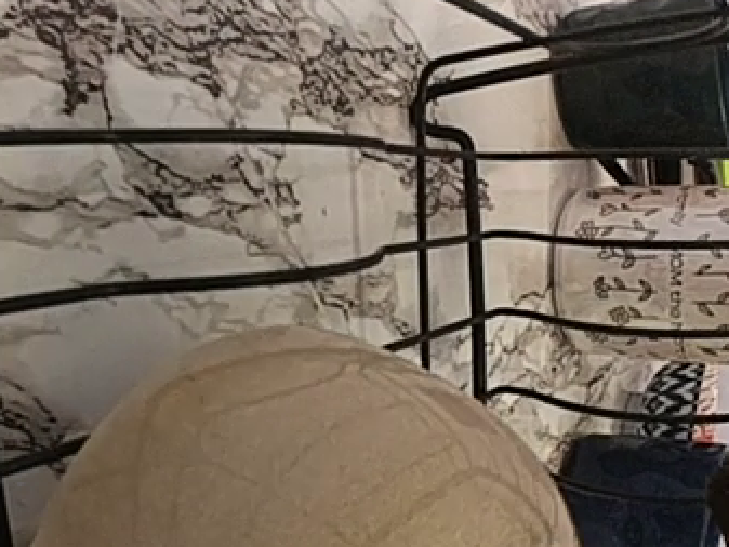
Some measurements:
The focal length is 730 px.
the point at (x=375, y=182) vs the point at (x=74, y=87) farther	The point at (x=375, y=182)
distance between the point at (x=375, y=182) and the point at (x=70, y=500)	15 cm
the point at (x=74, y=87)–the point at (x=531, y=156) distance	23 cm
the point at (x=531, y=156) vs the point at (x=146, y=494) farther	The point at (x=531, y=156)
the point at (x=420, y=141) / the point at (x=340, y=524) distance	18 cm
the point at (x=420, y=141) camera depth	25 cm
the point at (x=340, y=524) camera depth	9 cm
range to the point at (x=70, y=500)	10 cm
